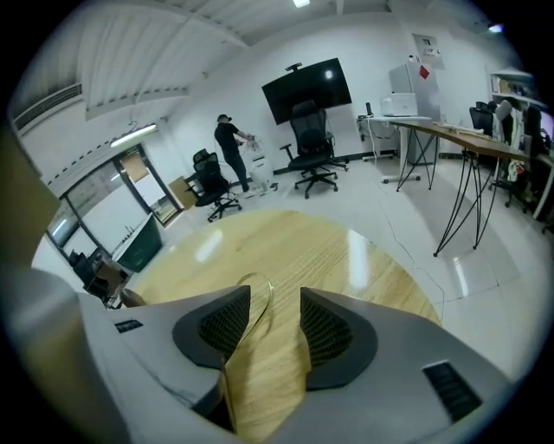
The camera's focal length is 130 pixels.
The distance from the camera to the spot at <204, 173> exceeds that to the spot at <309, 130> by 76 centimetres.
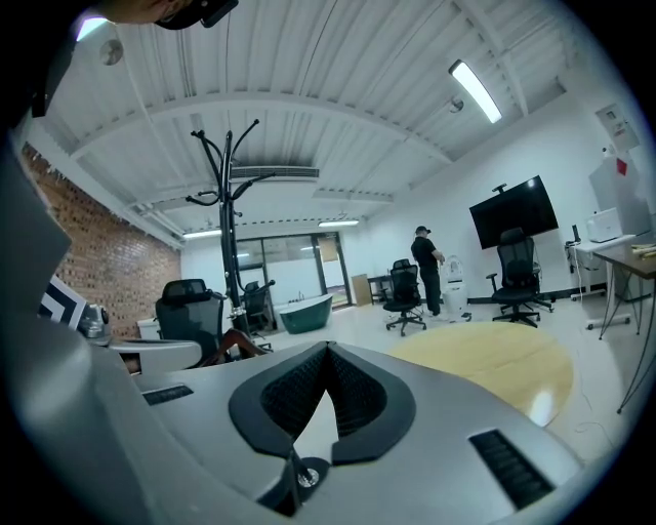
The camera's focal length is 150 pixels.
The distance from the camera to the spot at <326, 256> exceeds that to the spot at <290, 146> by 470 centimetres.
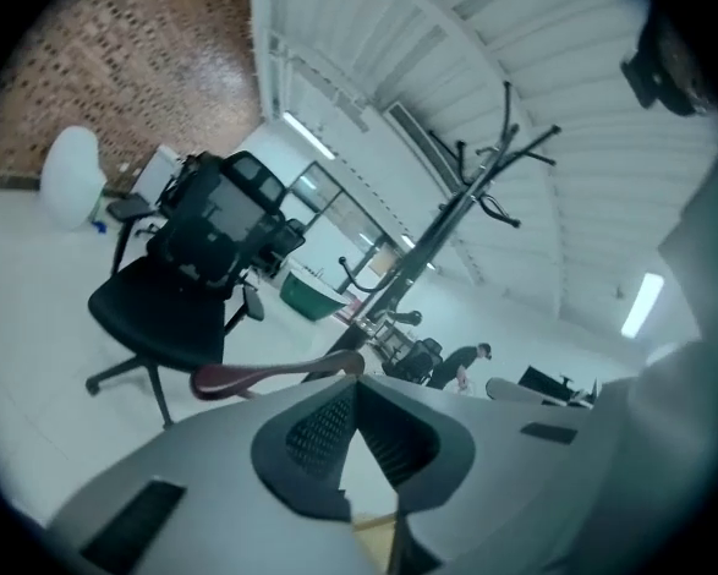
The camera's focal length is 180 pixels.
The distance from the camera to the spot at <475, 275> exceeds that to the spot at <454, 185> by 286 centimetres.
